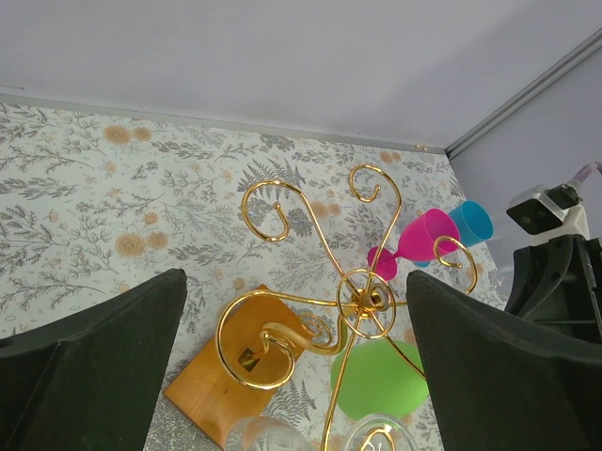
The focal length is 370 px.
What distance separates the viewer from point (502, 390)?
8.0 centimetres

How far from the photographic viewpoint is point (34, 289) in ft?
1.52

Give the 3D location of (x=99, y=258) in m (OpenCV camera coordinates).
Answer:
(-0.290, 0.041, 0.516)

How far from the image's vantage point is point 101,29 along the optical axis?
509mm

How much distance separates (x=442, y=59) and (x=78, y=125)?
2.265 feet

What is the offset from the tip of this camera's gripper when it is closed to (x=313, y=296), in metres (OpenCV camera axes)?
(0.022, 0.099, 0.503)

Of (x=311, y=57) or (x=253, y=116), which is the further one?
(x=253, y=116)

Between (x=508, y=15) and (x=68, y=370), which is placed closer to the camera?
(x=68, y=370)

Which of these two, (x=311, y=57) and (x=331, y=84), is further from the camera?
(x=331, y=84)

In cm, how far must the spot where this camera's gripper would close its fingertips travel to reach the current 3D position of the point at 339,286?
14.5

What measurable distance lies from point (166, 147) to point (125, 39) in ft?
0.58

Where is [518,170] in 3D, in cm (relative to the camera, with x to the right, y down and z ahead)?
(56.7, -15.7, 95.7)

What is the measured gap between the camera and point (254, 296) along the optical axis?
1.892 feet

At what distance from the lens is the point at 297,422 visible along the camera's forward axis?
0.54 metres

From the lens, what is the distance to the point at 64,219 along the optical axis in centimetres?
51.6

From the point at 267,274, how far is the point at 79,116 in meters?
0.41

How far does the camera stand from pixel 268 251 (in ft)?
2.13

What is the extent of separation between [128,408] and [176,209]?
0.53 meters

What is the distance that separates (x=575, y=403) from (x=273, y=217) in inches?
25.11

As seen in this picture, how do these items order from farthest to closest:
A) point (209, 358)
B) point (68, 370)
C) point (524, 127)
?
point (524, 127), point (209, 358), point (68, 370)

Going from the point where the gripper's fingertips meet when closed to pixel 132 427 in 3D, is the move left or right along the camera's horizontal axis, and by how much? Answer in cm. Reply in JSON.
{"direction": "left", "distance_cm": 4.5}

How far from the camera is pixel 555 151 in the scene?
879 mm

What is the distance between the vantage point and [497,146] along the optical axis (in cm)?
100.4

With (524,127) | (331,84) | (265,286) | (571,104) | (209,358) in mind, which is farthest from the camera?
(524,127)

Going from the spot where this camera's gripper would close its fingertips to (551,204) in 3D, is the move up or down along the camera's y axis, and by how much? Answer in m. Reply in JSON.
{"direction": "up", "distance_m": 0.043}

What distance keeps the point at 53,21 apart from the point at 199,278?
0.41 meters

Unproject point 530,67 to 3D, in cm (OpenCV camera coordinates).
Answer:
(52.7, -37.9, 84.1)
